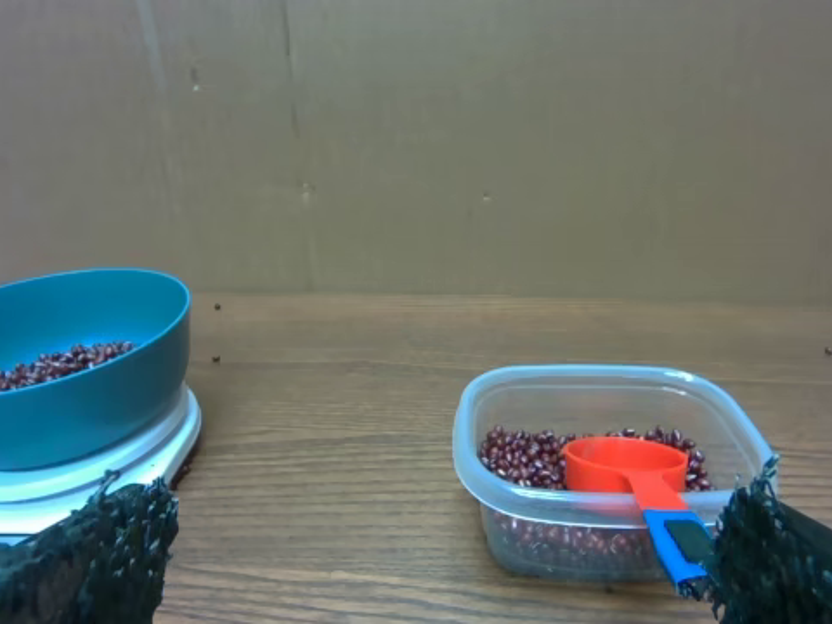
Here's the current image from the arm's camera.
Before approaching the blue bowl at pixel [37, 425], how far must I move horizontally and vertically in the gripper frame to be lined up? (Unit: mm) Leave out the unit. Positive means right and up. [-216, -104]
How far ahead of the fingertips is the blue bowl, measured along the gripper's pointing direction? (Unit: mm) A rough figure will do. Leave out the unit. 165
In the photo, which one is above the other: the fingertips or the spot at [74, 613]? the fingertips
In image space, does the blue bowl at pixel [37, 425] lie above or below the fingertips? above
